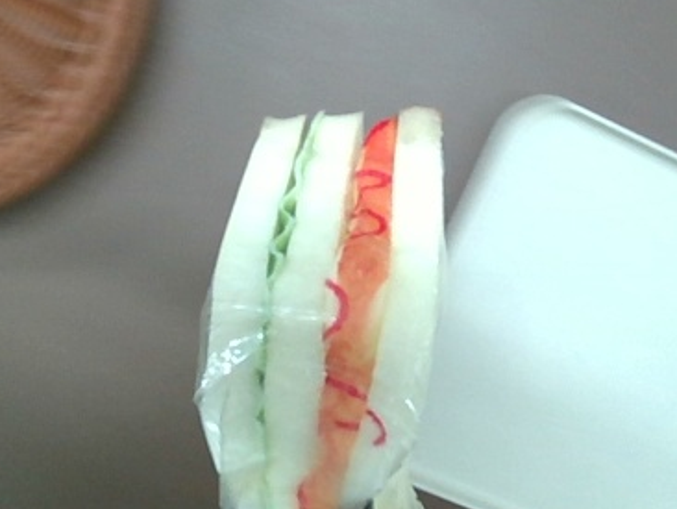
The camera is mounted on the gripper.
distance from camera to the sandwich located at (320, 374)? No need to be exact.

about 13 cm

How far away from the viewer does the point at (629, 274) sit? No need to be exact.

about 45 cm

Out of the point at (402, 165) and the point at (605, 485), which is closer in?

the point at (402, 165)

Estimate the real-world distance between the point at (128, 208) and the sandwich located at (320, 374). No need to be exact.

about 35 cm

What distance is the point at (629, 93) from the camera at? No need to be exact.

about 43 cm

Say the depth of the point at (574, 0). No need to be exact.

about 43 cm

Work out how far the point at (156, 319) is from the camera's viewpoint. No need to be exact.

about 46 cm

